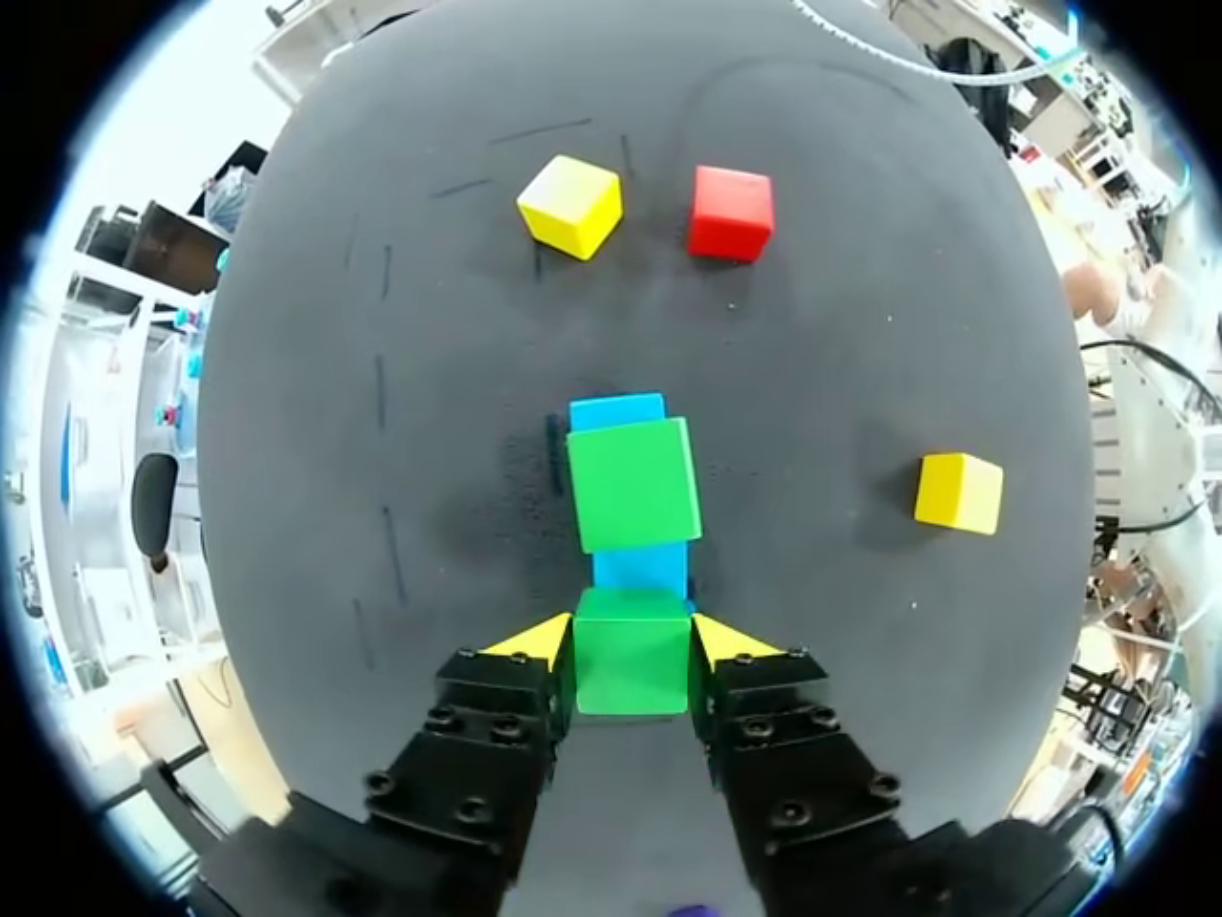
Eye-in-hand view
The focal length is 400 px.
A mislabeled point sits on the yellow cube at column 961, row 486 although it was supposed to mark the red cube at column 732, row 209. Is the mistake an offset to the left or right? right
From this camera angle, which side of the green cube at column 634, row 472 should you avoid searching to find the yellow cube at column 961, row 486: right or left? left
